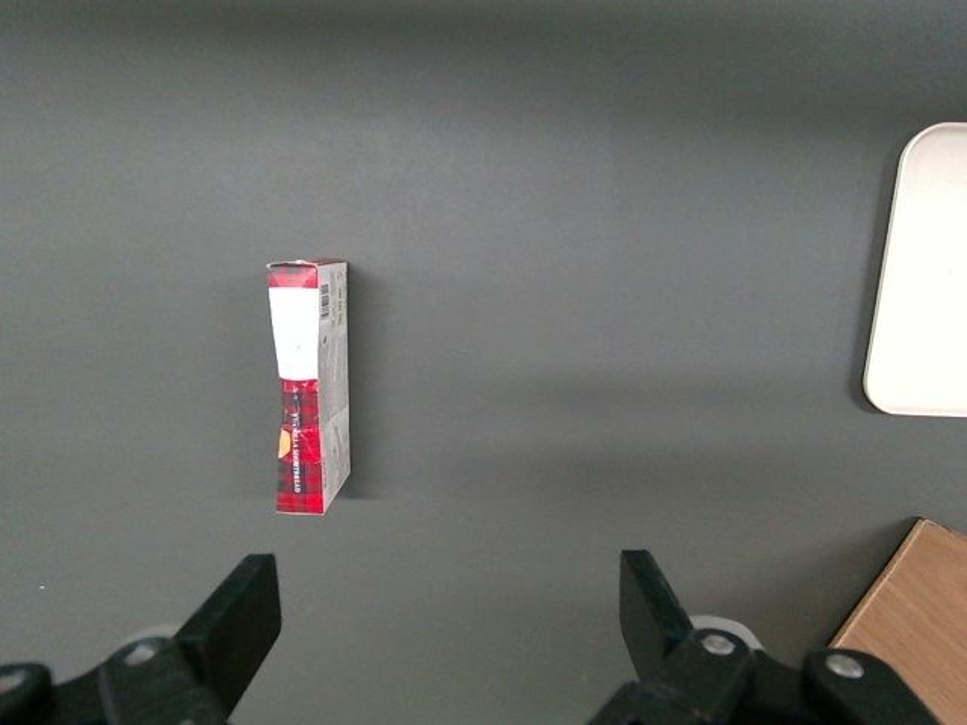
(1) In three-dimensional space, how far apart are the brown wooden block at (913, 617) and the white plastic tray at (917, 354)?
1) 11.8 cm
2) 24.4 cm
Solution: 2) 24.4 cm
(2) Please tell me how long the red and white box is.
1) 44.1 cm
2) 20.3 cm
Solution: 2) 20.3 cm
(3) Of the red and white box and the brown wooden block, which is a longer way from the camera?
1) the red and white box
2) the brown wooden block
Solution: 2) the brown wooden block
